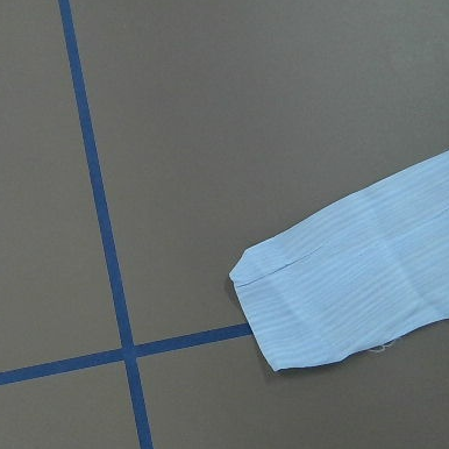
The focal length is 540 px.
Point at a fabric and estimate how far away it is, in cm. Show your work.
Position in the image: (423, 247)
Edges: (371, 185), (439, 319)
Size in the image = sqrt((439 - 371)**2 + (319 - 185)**2) = 150 px
Real size ~ 12.4 cm
Depth = focal length * real size / size in the image = 540 * 12.4 / 150 = 44.6 cm
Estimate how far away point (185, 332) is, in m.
0.446
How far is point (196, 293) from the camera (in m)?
0.451
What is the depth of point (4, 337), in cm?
44.9
